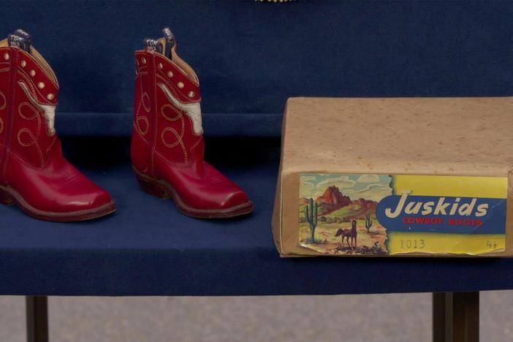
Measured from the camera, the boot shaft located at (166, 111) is 1.29 m away.
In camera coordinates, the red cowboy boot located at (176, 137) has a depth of 1.30 m.
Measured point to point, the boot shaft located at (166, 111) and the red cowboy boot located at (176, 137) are 0.03 m apart.
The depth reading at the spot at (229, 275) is 1.20 m.
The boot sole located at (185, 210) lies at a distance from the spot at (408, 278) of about 0.21 m.
